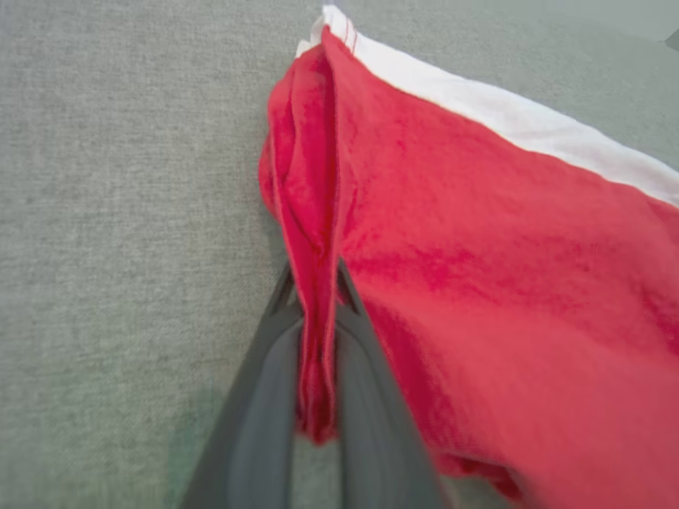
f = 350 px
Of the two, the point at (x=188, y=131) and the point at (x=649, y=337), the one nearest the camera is the point at (x=188, y=131).
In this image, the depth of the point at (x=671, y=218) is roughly 6.9 in.
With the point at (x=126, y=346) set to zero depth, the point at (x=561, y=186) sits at 2.7 in.
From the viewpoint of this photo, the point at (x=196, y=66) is 5.3 in away.
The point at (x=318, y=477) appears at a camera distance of 3.8 in.
